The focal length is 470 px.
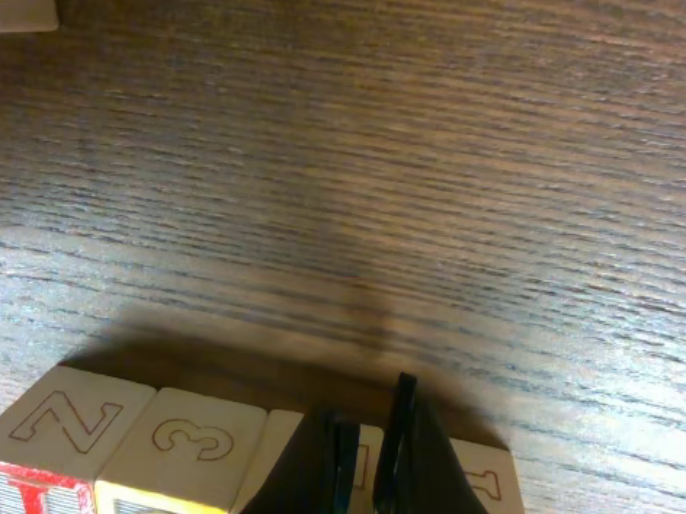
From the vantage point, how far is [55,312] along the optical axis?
0.118 metres

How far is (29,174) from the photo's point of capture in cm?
10.3

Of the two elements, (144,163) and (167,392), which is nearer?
(144,163)

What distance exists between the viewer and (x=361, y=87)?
0.086 m

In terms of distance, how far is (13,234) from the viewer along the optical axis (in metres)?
0.110

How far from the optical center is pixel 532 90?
8.4 cm

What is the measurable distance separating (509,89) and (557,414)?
75 millimetres

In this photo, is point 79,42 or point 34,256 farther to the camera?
point 34,256

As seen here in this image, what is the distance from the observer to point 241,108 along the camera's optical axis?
9.1 centimetres

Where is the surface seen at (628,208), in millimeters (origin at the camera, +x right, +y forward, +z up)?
(54, 89, 9)

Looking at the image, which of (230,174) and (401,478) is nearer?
(401,478)

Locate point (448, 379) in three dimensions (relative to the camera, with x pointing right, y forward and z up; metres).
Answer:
(0.025, 0.111, -0.029)

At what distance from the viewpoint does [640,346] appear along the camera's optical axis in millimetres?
100

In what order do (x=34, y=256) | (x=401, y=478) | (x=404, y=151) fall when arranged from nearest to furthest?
(x=401, y=478)
(x=404, y=151)
(x=34, y=256)

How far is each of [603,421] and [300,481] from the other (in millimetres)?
83

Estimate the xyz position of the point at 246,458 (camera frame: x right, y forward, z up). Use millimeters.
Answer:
(-22, 107, -46)

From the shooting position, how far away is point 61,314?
0.388 feet

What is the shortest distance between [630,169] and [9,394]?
0.545 feet

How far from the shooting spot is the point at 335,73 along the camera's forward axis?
86mm

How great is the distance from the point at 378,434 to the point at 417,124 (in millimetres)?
72

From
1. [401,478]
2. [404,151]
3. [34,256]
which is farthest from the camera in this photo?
[34,256]

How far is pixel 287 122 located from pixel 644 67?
0.209 feet

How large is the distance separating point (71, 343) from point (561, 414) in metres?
0.124
